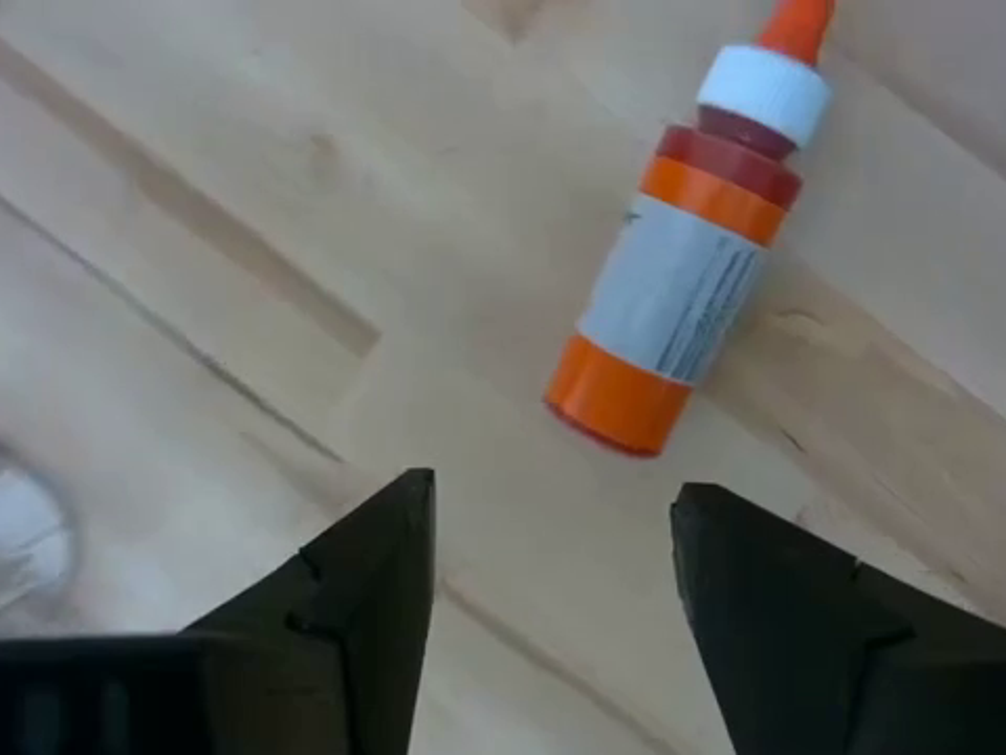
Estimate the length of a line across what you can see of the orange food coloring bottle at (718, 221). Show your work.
Actual size ≈ 3.2 cm
Edges: (642, 184), (768, 246)
Apparent size = √((768 − 642)² + (246 − 184)²) = 140 px
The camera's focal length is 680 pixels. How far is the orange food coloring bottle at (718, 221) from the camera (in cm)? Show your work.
Distance from the camera = focal length × actual size ÷ apparent size = 680 × 3.2 ÷ 140 = 15.5 cm
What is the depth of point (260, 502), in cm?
22.9
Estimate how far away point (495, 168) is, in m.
0.19
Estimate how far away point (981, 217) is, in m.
0.17
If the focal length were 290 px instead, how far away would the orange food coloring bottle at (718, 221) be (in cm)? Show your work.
Distance from the camera = focal length × actual size ÷ apparent size = 290 × 3.2 ÷ 140 = 6.6 cm
